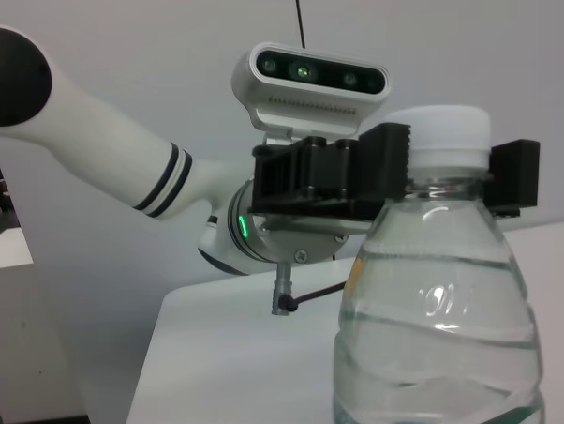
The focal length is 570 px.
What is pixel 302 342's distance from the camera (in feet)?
1.99

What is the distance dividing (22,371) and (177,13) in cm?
138.1

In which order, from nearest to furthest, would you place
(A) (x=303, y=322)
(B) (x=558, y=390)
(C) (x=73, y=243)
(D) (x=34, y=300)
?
(B) (x=558, y=390) → (A) (x=303, y=322) → (C) (x=73, y=243) → (D) (x=34, y=300)

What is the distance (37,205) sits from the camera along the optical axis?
72.3cm

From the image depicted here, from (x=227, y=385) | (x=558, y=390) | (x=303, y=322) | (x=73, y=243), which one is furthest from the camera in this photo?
(x=73, y=243)

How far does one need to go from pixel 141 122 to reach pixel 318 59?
45.3 cm

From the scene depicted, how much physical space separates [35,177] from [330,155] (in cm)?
59.3

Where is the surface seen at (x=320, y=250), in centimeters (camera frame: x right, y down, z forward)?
(2.3, 2.3, 33.1)

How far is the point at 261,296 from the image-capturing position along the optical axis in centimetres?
72.0

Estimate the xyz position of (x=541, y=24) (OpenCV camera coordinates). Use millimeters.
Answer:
(314, -227, 695)

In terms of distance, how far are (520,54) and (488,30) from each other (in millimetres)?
52

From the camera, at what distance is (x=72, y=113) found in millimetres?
385

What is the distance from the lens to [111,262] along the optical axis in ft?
2.50

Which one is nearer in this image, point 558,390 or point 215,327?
point 558,390

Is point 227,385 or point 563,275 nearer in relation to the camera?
point 227,385

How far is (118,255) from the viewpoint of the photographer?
760 millimetres

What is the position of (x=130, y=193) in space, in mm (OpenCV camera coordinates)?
(-110, -13, 415)

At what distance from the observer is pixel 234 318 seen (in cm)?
68.1

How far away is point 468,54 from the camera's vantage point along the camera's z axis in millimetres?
705

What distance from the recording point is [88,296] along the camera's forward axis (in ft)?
2.55

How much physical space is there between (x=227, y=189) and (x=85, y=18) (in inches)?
13.76

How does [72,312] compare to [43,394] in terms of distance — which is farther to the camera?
[43,394]

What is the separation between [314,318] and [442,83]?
0.33 metres
